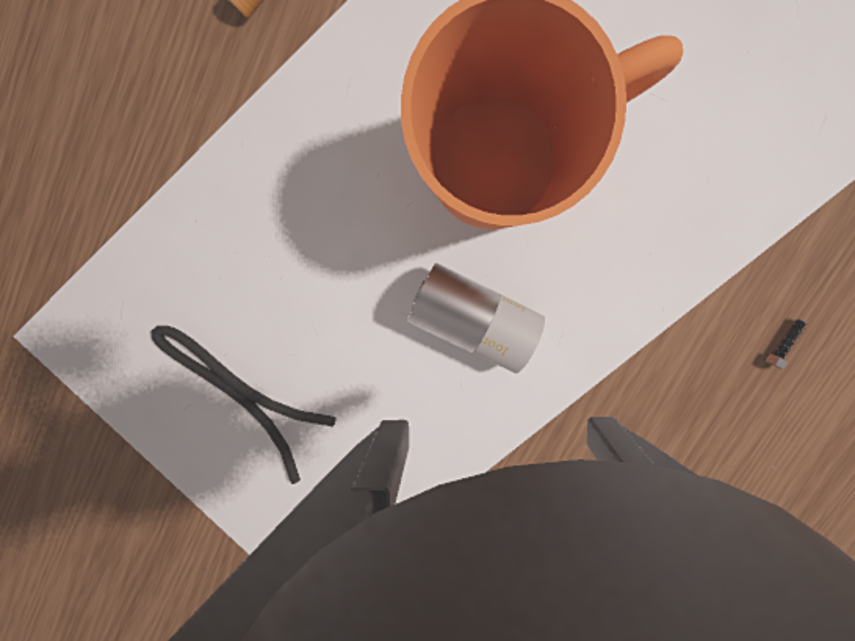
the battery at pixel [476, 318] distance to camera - 20 centimetres
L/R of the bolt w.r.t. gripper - Right
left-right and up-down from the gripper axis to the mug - Right by 2 centimetres / up by 12 centimetres
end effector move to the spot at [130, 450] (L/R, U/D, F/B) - Left by 20 centimetres / down by 7 centimetres / forward by 12 centimetres
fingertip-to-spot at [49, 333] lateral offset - Left by 23 centimetres
